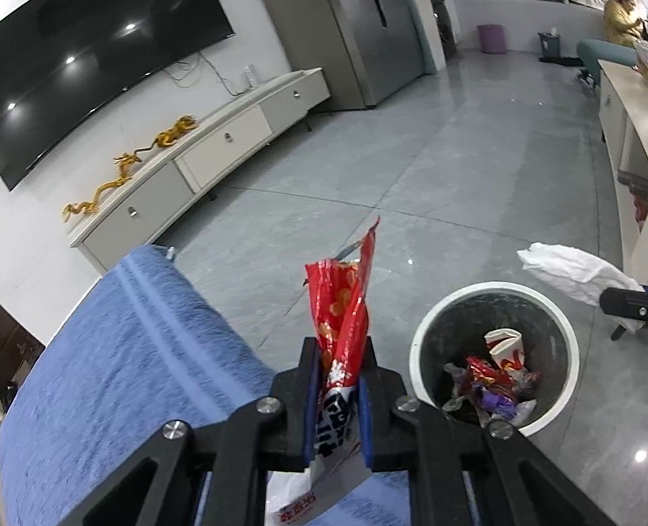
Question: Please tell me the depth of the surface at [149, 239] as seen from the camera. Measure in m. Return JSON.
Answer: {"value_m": 1.32}

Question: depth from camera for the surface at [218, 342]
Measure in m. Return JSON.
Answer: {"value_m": 0.27}

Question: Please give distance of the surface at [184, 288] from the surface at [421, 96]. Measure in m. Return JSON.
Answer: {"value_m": 2.09}

